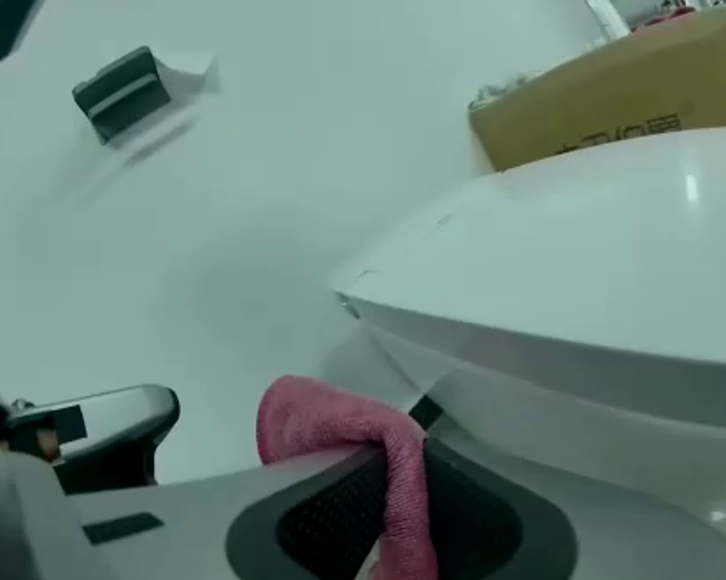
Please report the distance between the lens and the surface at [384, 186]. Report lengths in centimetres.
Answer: 62.7
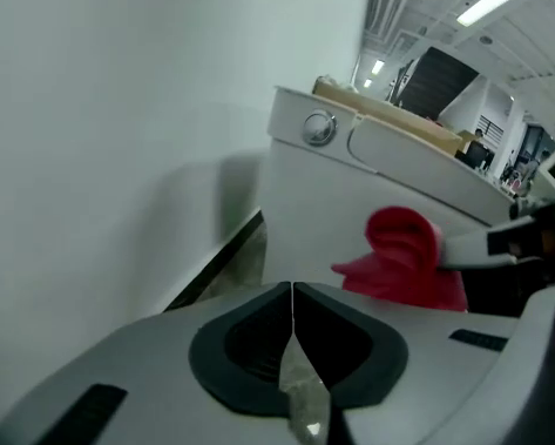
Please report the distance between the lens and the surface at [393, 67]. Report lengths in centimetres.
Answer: 286.6
